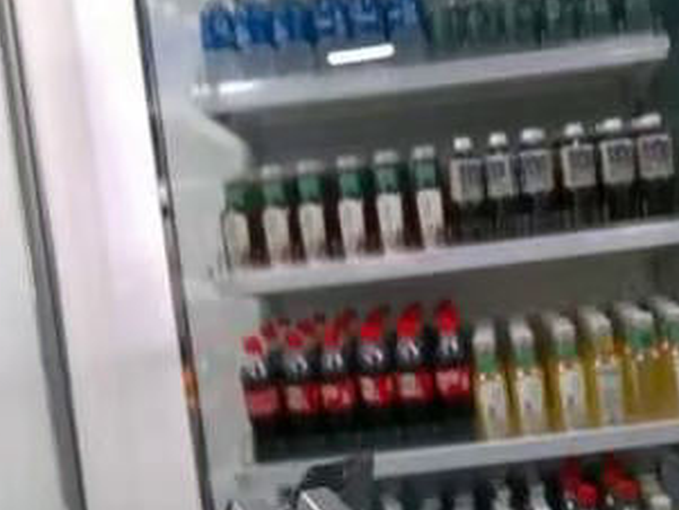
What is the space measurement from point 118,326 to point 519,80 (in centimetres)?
130.2

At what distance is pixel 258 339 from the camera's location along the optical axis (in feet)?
4.726

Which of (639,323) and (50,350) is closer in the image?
(639,323)

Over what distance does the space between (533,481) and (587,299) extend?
425mm

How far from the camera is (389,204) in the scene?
1.382m

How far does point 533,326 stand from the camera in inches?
56.08

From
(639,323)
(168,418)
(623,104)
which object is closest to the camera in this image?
(639,323)

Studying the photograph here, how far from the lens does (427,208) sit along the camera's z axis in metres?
1.373

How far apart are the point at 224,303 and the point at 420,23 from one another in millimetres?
653

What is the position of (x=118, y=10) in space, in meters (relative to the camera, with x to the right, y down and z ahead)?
(-0.594, -0.672, 2.224)

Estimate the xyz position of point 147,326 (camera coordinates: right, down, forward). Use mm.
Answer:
(-508, 197, 2138)

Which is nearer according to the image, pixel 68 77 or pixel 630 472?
pixel 630 472

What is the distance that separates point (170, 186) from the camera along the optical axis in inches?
53.04

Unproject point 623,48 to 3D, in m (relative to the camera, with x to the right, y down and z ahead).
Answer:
(0.535, -0.390, 1.351)

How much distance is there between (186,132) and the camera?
1.426 meters

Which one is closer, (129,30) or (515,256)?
(515,256)

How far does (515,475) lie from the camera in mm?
1533

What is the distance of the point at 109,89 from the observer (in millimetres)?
2214

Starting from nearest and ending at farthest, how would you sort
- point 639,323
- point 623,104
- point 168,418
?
point 639,323, point 623,104, point 168,418

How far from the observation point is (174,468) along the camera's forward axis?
2115mm

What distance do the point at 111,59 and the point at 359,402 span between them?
4.363 ft

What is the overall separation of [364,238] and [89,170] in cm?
109.4

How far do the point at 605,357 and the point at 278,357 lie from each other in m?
0.607
